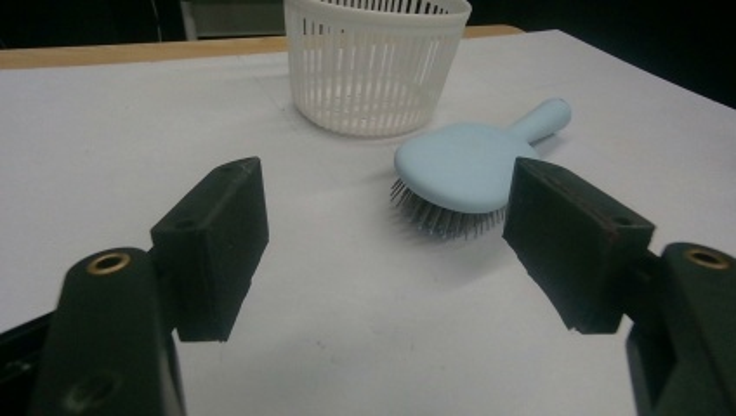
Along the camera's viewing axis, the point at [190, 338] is 7.9 centimetres out.
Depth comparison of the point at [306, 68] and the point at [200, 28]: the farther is the point at [200, 28].
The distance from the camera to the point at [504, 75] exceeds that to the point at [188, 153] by 19.1 centimetres.
